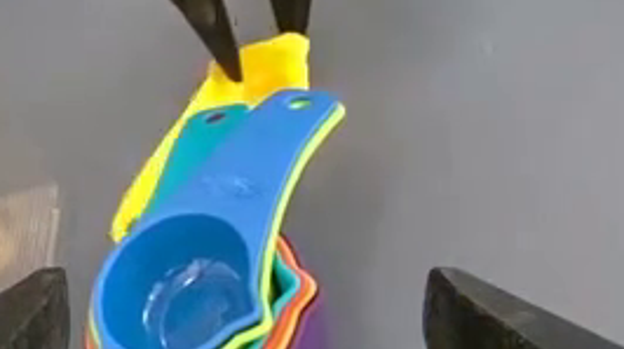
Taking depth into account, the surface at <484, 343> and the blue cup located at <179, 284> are 19.4 cm apart.
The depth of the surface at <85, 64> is 46.8 cm.
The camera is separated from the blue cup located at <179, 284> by 27.5 cm.
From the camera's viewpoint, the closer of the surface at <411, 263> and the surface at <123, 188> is the surface at <411, 263>.
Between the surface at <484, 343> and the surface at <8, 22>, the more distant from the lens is the surface at <8, 22>.
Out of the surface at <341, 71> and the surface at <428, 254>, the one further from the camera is the surface at <341, 71>.
